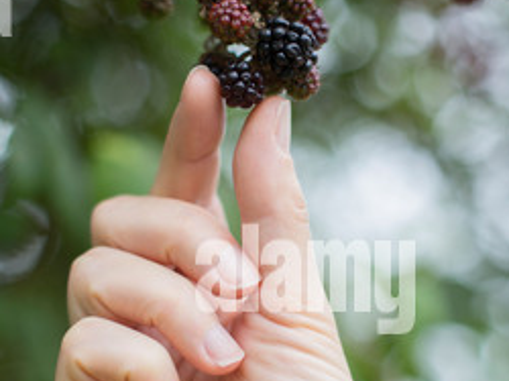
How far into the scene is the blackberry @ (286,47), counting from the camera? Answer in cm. Roughly 37.8 cm.
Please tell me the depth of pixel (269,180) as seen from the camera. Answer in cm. It's 40.5 cm away.
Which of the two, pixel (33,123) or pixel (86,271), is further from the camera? pixel (33,123)
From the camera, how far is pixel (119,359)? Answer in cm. Maybe 40.2 cm.
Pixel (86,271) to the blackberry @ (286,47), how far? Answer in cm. Close to 10.6 cm.
